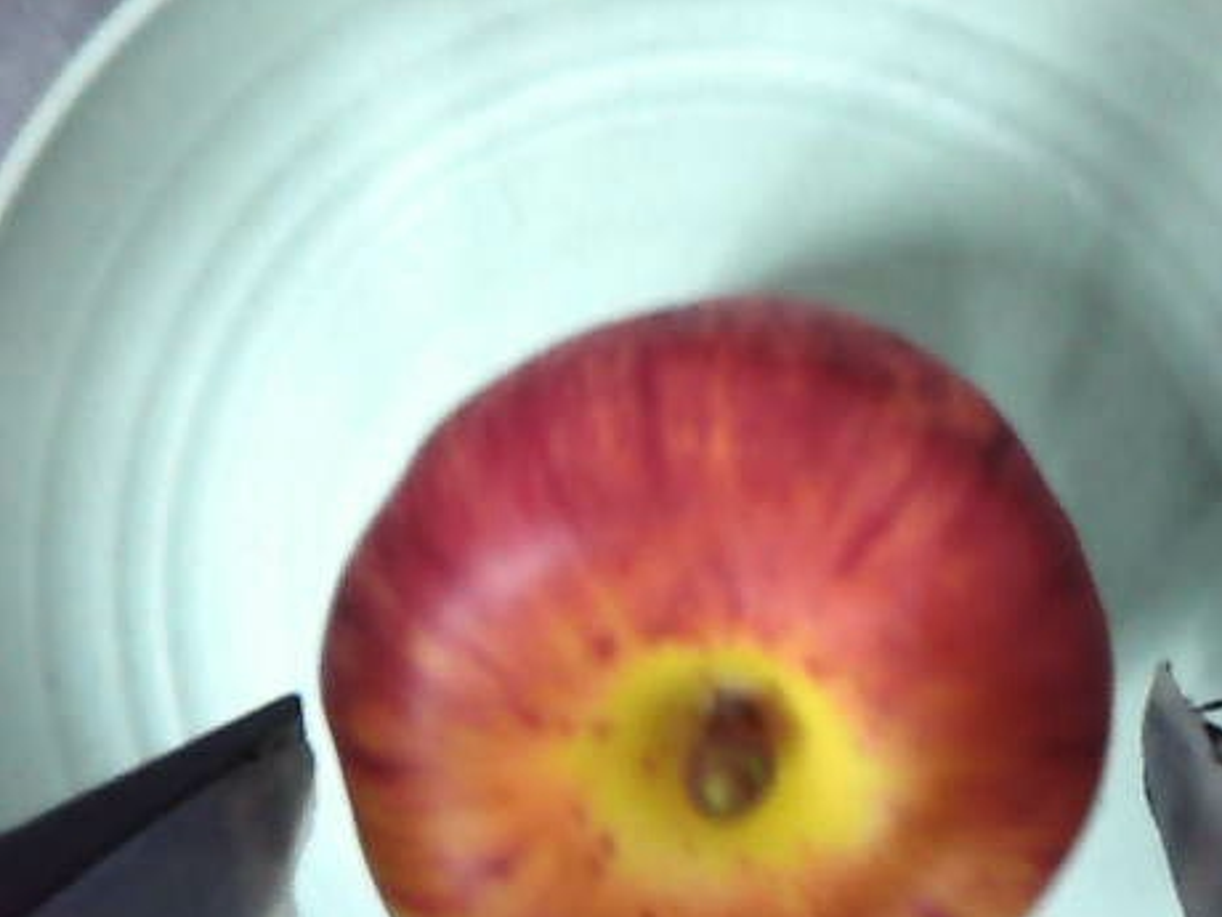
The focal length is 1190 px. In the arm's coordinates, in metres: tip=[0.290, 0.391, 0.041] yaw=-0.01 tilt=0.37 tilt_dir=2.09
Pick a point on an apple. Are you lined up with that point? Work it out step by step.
Apple: at (713, 742)
Going straight down, the gripper lands at: (740, 729)
Gap right in the picture ≈ 0.005 m, after correcting for the viewing angle (in raw pixels, the point is left of the landing spot)
Gap up in the picture ≈ 0.009 m
Picture right, in the arm's axes = (cos(yaw), sin(yaw)) = (cos(-0.01), sin(-0.01)) = (1.000, -0.010)
Picture up, in the arm's axes = (-sin(yaw), cos(yaw)) = (0.010, 1.000)
Move = gap right × picture right + gap up × picture up = 0.005 × (1.000, -0.010) + 0.009 × (0.010, 1.000) = (0.005, 0.009) m
New position = tip + move = (0.290, 0.391) + (0.005, 0.009) = (0.295, 0.400) m
Length of the move = √(0.005² + 0.009²) = 0.010 m
Lined up (within 0.02 m)? 0.010 < 0.02, so yes
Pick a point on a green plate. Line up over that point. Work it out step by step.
Green plate: at (192, 261)
Going straight down, the gripper lands at: (740, 729)
Gap right in the picture ≈ -0.073 m
Gap up in the picture ≈ 0.054 m
Picture right, in the arm's axes = (cos(yaw), sin(yaw)) = (cos(-0.01), sin(-0.01)) = (1.000, -0.010)
Picture up, in the arm's axes = (-sin(yaw), cos(yaw)) = (0.010, 1.000)
Move = gap right × picture right + gap up × picture up = -0.073 × (1.000, -0.010) + 0.054 × (0.010, 1.000) = (-0.072, 0.055) m
New position = tip + move = (0.290, 0.391) + (-0.072, 0.055) = (0.218, 0.446) m
Length of the move = √((-0.072)² + 0.055²) = 0.091 m
Lined up to begin with (within 0.02 m)? 0.091 ≥ 0.02, so no
